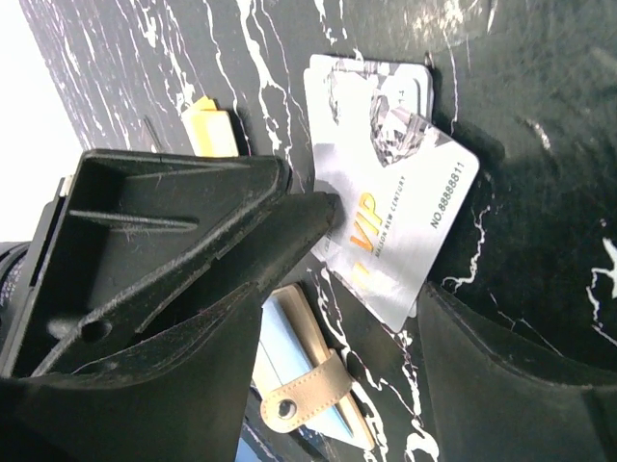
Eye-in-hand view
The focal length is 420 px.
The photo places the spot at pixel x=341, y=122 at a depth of 145mm.
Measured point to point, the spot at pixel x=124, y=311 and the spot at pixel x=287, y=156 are 95mm apart.
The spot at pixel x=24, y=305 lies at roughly 147mm from the camera.
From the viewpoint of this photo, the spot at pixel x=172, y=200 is 150mm away.
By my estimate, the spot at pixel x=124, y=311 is 138mm from the camera.
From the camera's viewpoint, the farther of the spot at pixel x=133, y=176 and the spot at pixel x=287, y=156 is the spot at pixel x=287, y=156.
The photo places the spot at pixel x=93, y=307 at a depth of 152mm.
